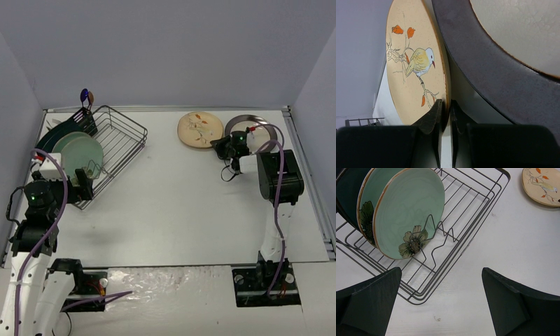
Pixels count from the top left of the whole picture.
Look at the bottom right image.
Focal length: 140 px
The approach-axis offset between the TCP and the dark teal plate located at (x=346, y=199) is 117 millimetres.
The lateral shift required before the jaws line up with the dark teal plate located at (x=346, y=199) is 151 millimetres to the left.
